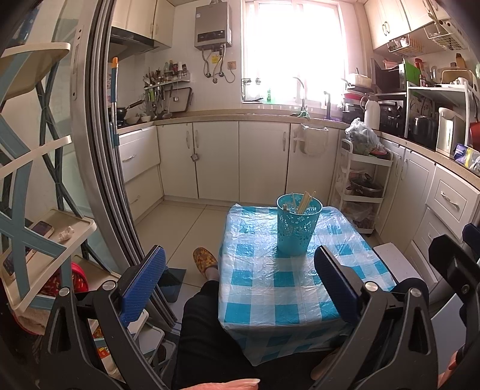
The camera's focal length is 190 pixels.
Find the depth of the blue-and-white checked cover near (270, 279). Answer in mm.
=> Roughly 451 mm
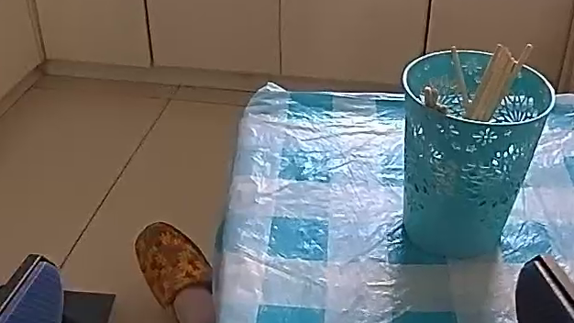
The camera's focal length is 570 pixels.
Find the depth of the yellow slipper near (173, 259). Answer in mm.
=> Roughly 933 mm
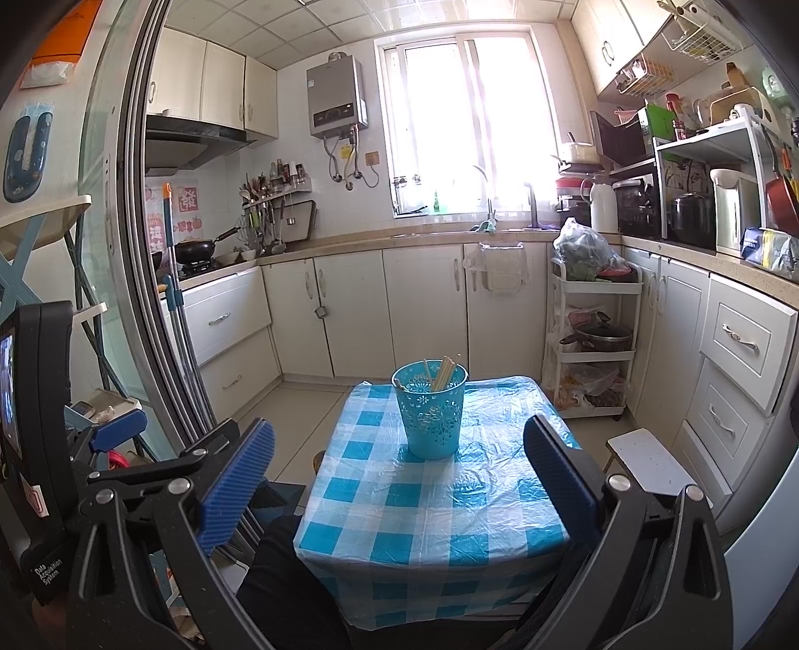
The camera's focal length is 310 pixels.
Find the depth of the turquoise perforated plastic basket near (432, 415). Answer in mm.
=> Roughly 506 mm
